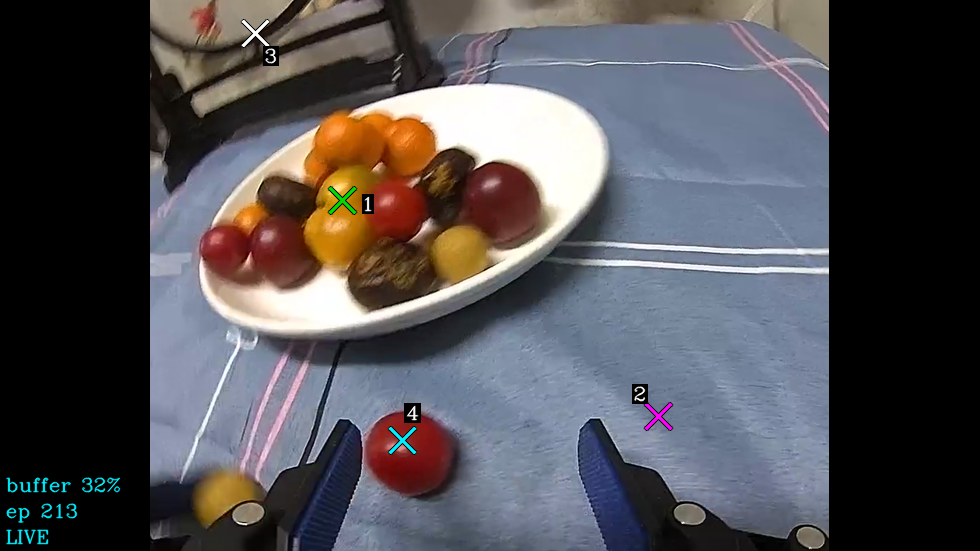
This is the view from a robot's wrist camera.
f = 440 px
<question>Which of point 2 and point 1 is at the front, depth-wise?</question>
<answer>point 2</answer>
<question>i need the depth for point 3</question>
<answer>378 mm</answer>
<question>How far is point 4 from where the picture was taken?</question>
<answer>134 mm</answer>
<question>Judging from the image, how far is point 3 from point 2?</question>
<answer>504 mm</answer>
